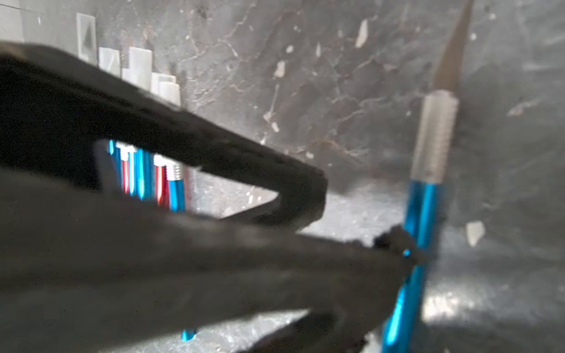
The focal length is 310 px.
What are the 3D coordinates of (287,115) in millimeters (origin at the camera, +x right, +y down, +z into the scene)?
(3, -21, 123)

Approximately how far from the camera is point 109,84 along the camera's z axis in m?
0.075

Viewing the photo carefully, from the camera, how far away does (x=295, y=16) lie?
11.5cm

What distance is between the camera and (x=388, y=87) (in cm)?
8.9

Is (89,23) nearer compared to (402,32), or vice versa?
(402,32)

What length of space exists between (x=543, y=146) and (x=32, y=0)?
585mm

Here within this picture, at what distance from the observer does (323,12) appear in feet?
0.347

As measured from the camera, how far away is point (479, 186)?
0.072 m

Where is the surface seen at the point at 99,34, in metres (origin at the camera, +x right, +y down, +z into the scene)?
(-0.141, -0.104, 0.279)

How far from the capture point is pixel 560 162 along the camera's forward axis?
6.0 cm

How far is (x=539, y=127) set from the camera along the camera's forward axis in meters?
0.062

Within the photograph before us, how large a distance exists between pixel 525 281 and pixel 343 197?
5.6 centimetres

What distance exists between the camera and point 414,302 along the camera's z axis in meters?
0.086

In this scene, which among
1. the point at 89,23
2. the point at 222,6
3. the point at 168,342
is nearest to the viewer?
the point at 222,6

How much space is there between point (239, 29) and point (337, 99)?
62mm

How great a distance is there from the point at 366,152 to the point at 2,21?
728 mm

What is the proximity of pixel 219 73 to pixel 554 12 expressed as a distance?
0.128 metres

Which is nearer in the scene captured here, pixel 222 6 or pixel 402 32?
pixel 402 32

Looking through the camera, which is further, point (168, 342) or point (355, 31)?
point (168, 342)

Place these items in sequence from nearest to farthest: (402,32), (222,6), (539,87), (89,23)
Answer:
(539,87), (402,32), (222,6), (89,23)

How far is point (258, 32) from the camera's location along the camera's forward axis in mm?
132

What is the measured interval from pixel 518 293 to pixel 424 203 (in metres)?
0.030

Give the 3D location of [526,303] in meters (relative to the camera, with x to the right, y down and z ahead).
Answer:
(0.058, 0.028, 0.065)
